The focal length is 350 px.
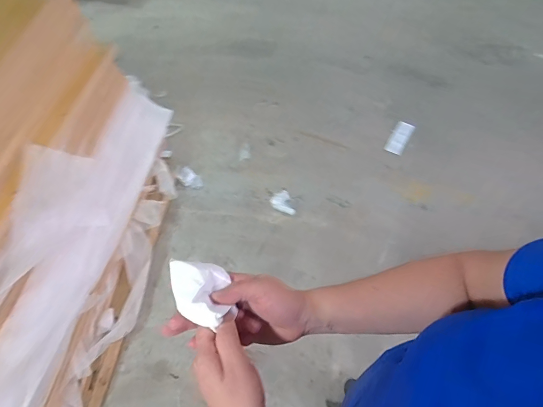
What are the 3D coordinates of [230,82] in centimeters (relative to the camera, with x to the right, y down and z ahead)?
(-24.6, -72.6, 212.6)

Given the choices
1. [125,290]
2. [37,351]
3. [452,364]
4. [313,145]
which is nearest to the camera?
[452,364]

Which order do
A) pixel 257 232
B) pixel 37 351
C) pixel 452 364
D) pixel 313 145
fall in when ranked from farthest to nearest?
pixel 313 145
pixel 257 232
pixel 37 351
pixel 452 364

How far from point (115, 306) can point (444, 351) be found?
50.61 inches

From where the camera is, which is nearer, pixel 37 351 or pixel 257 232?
pixel 37 351

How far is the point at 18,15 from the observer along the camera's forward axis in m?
1.43

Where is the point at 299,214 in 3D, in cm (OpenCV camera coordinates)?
(12.9, 5.0, 159.6)

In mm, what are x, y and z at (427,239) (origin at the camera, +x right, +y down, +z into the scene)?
(664, 153, 1474)

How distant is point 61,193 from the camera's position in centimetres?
102.3

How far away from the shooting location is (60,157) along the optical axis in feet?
3.32

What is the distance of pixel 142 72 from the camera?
6.644ft

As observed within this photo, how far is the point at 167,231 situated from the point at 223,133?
593mm

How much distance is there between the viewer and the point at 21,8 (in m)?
1.41

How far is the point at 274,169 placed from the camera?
1701 millimetres

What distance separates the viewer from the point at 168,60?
206.1cm

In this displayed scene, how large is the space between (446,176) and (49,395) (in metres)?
1.67

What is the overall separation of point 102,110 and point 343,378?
1225 millimetres

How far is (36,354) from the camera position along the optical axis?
1015 millimetres

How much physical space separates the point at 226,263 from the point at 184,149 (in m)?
0.69

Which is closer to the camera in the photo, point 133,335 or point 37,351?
point 37,351

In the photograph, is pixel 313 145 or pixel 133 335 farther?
pixel 313 145

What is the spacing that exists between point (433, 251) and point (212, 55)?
1.64m

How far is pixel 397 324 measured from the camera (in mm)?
394
